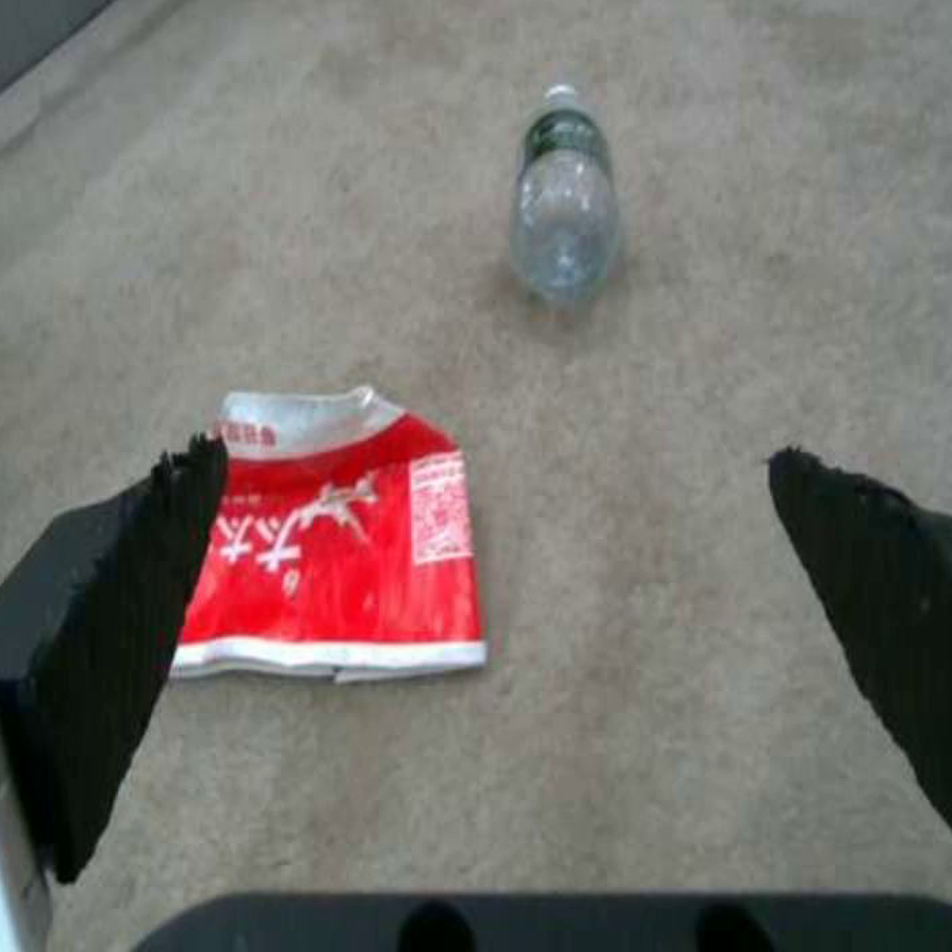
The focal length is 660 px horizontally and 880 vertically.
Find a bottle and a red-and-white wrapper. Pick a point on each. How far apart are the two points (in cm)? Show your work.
Bottle: at (564, 236), depth ≈ 33.3 cm
Red-and-white wrapper: at (337, 573), depth ≈ 29.0 cm
Difference across the image ≈ 16.2 cm
Depth difference = 33.3 - 29.0 = 4.3 cm
Straight-line distance = √(difference across the image² + depth difference²) = √(16.2² + 4.3²) = 16.8 cm
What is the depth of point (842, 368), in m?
0.317
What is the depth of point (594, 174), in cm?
33.7
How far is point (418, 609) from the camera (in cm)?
27.1
